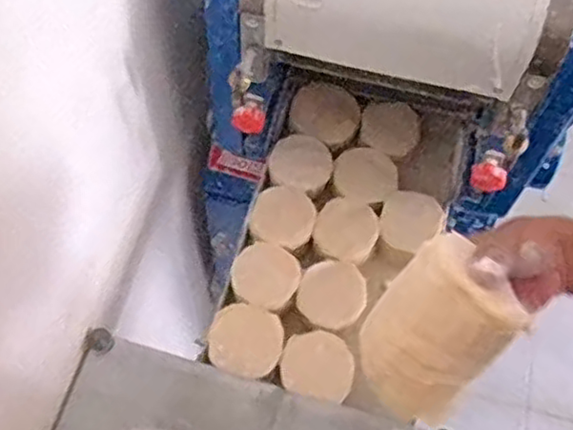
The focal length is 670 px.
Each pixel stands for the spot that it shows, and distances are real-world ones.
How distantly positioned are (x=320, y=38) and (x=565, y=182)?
141.9 centimetres

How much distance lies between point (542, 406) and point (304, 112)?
1023 mm

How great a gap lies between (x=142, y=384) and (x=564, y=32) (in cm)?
53.0

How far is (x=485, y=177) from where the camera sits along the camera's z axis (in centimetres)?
70.5

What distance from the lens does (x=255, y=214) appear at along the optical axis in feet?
2.69

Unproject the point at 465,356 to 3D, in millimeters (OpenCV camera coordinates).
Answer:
(107, 84, 415)

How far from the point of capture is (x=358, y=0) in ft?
1.94

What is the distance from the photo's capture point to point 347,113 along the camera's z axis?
0.88m

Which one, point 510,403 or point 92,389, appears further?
point 510,403

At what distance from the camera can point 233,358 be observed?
0.74 metres

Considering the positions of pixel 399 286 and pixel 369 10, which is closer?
pixel 399 286

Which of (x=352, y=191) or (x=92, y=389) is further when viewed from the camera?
(x=352, y=191)

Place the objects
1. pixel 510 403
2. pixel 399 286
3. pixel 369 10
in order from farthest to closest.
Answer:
pixel 510 403 > pixel 369 10 > pixel 399 286

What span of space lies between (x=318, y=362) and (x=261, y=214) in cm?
19.0

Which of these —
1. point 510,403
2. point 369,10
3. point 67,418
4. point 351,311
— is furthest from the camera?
point 510,403

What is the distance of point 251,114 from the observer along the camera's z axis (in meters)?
0.73

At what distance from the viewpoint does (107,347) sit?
718 mm

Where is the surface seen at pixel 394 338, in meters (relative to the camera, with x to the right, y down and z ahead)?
(0.067, 0.077, 0.429)

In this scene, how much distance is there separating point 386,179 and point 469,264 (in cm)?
40.2

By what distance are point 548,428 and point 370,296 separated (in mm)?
938

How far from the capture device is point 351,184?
833 millimetres

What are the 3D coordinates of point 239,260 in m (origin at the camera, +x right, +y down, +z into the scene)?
(-0.055, 0.053, 0.786)

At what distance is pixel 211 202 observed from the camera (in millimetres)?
1000
